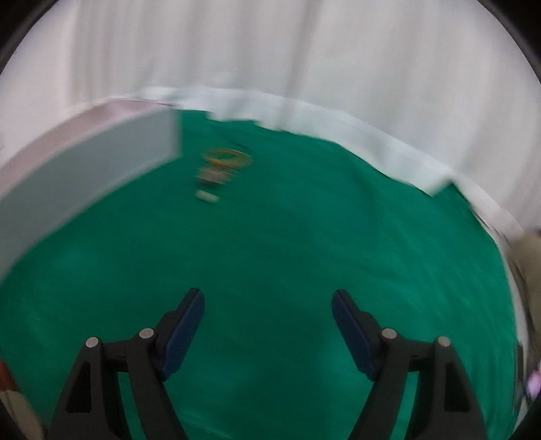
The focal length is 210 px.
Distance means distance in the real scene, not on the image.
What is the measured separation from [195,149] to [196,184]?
0.425 ft

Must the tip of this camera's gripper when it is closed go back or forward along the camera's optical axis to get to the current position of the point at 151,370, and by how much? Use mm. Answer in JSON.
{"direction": "back", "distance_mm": 78}

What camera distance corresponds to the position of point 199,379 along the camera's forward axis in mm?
135

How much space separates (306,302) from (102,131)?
35.0 centimetres

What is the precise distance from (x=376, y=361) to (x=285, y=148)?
44.0 centimetres

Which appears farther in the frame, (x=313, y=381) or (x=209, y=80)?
(x=209, y=80)

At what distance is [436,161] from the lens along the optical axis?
0.40m

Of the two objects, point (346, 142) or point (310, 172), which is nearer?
point (310, 172)

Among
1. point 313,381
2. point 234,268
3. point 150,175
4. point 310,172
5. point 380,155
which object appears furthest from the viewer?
point 380,155

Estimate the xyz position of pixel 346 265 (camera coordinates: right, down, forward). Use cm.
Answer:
(9.5, 3.7, 23.7)

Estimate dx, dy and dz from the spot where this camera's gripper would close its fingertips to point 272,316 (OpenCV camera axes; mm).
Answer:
(4, 40, 56)

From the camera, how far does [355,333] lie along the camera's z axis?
0.263 ft

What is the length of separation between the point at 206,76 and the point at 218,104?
0.11m

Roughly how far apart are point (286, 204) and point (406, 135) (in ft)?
1.35

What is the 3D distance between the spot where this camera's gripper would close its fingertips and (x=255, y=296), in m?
0.07

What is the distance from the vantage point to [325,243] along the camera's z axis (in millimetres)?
258

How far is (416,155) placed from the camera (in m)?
0.42

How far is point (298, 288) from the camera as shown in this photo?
21.0 cm

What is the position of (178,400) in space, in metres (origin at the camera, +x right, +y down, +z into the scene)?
(-0.072, 0.133, 0.117)

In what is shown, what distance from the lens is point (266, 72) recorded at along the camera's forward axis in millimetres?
435

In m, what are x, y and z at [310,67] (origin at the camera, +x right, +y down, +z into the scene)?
(0.111, -0.430, 0.402)

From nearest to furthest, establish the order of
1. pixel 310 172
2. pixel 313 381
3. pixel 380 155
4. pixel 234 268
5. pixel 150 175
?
pixel 313 381 < pixel 234 268 < pixel 150 175 < pixel 310 172 < pixel 380 155

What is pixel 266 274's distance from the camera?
217 mm

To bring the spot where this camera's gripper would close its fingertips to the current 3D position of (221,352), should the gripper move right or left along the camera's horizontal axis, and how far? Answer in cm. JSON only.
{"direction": "left", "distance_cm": 4.0}

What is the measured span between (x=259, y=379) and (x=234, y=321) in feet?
0.19

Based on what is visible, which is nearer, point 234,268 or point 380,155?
point 234,268

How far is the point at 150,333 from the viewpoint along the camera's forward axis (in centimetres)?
6.9
